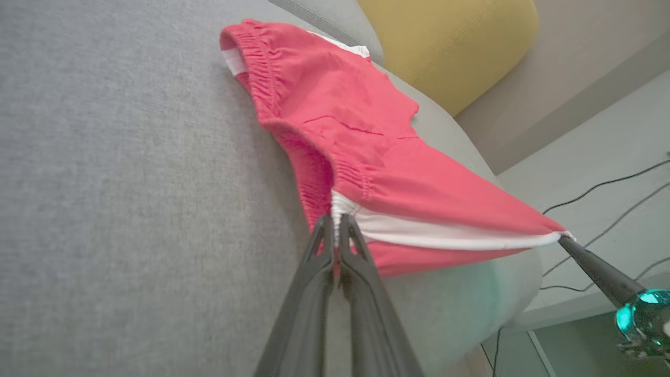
Where along the depth axis is the light floor seen at (602,208), counting from the camera? Reply in plain English. In camera coordinates, the light floor seen at (602,208) has a depth of 716 mm.
Where along the depth axis is the yellow cushion seen at (450,47), counting from the camera? Reply in plain English. In camera coordinates, the yellow cushion seen at (450,47) has a depth of 668 mm.
Where along the depth axis is pixel (292,58), counting from the camera? Reply in plain English. In camera coordinates, pixel (292,58) has a depth of 204 mm.
Where along the depth axis is pixel (277,255), counting from the camera? Reply in plain English. In camera coordinates, pixel (277,255) has a depth of 152 mm.
Where along the depth axis is pixel (170,74), counting from the camera? Reply in plain English. In camera coordinates, pixel (170,74) has a depth of 161 mm.
Where along the depth axis is pixel (442,362), counting from the camera? Reply in plain English. In camera coordinates, pixel (442,362) has a depth of 216 mm.
At what distance from the camera does pixel (600,103) appear? Reply in plain English. The z-distance from the camera to pixel (600,103) is 720 mm.
Along the viewing direction, how far away is pixel (237,296)? Reply in plain English. The camera is separated from pixel (237,296) by 131 mm.
